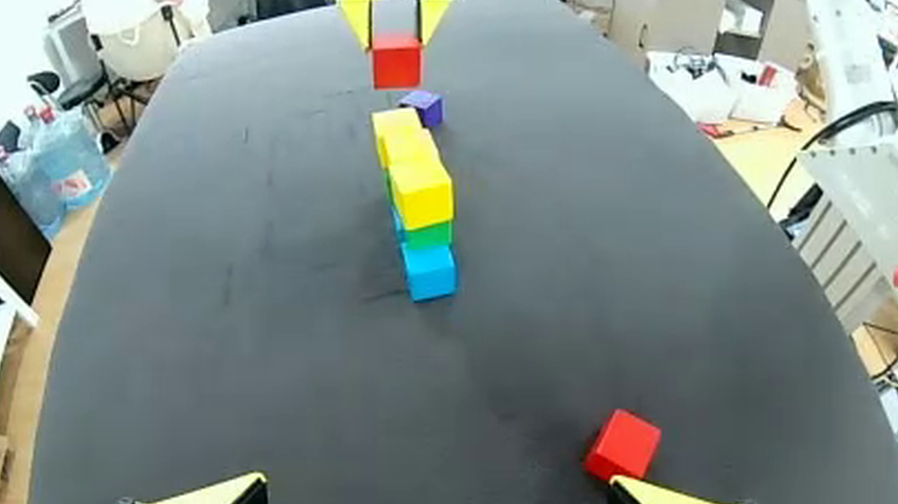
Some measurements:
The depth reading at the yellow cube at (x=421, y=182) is 0.26 meters.
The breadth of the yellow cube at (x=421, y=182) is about 0.03 meters.
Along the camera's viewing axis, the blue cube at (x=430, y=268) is 0.30 meters out.
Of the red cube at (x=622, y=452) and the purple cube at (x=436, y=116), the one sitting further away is the purple cube.
